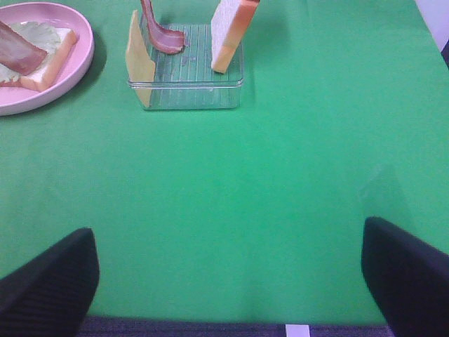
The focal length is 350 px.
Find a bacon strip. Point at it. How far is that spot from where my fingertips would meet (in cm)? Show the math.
Where the fingertips would meet: pixel (225, 246), depth ≈ 12.0 cm
Bacon strip: pixel (19, 55), depth ≈ 44.4 cm
Ahead = object depth - fingertip depth = 44.4 - 12.0 = 32.4 cm
Right of the fingertips ≈ -25.7 cm
Down from the fingertips ≈ -15.6 cm
Distance = √(ahead² + right² + down²) = √(32.4² + (-25.7)² + (-15.6)²) = 44.2 cm
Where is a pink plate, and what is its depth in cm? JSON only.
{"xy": [16, 100], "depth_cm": 43.9}
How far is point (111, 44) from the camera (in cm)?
50.8
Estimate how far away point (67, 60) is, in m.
0.482
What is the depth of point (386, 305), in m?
0.107
